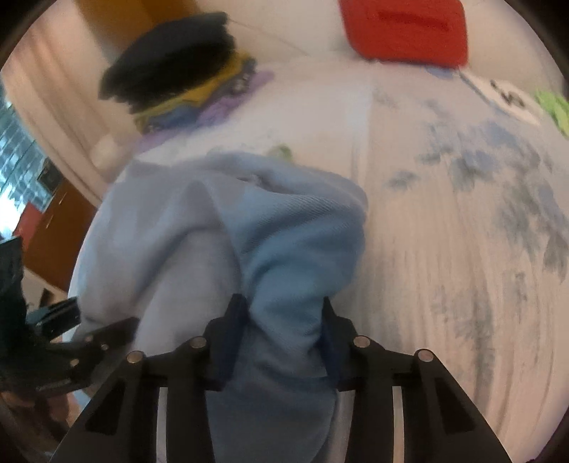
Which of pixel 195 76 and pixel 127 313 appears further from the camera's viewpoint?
pixel 195 76

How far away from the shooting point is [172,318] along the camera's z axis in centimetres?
10.5

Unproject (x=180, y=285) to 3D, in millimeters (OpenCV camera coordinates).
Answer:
(-56, 25, 113)

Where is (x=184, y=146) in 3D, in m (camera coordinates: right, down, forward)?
(-0.154, -0.150, 0.304)

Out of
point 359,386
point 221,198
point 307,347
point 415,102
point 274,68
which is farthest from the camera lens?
point 274,68

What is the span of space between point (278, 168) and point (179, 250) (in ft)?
0.251

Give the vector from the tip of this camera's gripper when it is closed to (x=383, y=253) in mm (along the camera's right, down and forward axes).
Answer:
(65, -29, 0)

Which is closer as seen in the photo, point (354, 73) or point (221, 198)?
point (221, 198)

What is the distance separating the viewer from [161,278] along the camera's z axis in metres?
0.118

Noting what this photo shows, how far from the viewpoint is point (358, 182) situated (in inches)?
6.52

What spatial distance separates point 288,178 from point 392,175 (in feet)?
0.326

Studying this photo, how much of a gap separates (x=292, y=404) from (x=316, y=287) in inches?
2.33

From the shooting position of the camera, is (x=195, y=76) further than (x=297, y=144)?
Yes

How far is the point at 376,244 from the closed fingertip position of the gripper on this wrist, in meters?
0.070

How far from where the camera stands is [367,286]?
122 millimetres

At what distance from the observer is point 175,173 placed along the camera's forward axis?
0.137 m

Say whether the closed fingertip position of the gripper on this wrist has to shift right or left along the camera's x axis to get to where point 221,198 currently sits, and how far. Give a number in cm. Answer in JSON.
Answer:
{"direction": "left", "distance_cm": 3.3}

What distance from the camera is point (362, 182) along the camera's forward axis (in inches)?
6.49

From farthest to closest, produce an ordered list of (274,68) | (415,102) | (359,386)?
(274,68) > (415,102) > (359,386)

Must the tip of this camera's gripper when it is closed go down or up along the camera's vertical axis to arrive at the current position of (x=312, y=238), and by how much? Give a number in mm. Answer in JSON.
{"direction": "up", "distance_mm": 38}

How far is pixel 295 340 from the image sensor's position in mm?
90

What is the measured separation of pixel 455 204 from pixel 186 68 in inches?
16.65

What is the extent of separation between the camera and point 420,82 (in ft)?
0.809

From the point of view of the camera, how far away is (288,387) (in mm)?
87

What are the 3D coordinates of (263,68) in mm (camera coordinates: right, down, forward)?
(-48, -494, 482)

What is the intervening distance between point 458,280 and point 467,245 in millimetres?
29

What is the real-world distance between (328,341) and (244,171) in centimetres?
10.8
